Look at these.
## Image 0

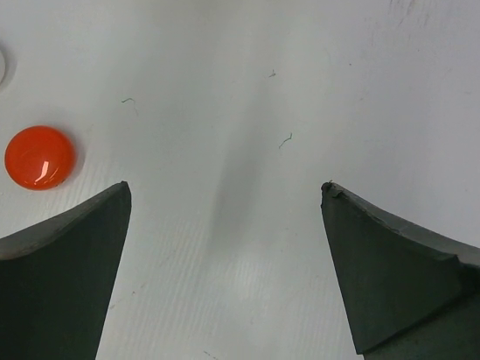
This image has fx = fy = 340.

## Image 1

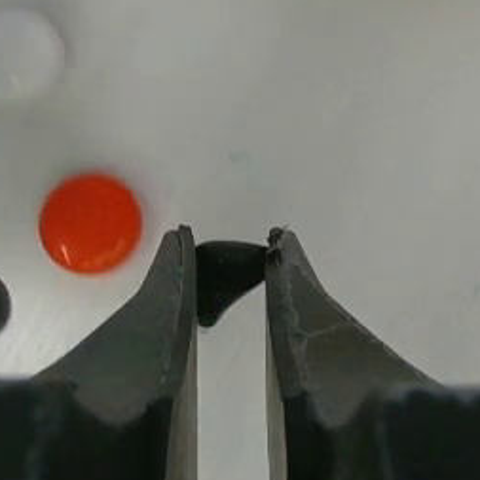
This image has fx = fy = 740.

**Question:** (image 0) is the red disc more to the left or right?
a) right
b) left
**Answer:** b

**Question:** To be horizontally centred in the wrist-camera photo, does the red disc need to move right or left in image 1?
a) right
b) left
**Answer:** a

